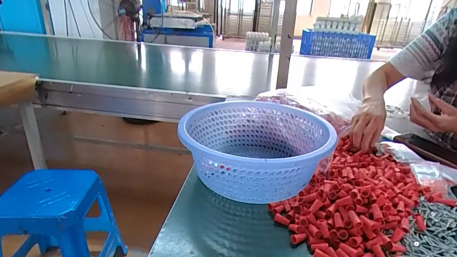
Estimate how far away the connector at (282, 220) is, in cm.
41.3
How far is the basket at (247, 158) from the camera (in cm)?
52.1
